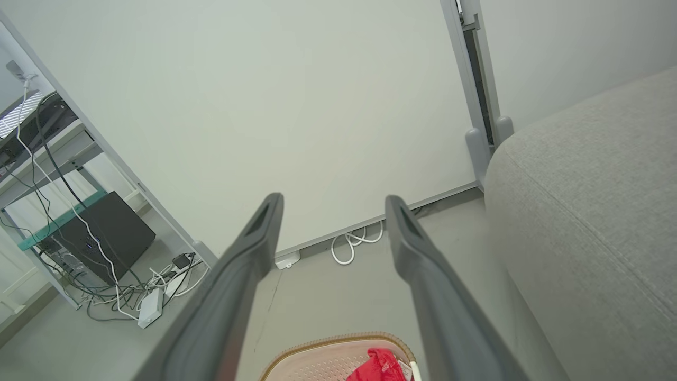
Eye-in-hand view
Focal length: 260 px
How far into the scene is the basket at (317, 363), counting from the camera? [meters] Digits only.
0.504
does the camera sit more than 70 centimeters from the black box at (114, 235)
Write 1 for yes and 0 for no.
1
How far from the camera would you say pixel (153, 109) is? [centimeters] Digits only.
69.8
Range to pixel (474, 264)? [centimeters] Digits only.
65.1
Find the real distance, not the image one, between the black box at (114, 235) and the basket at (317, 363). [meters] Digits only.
1.992
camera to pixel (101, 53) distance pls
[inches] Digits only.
24.7
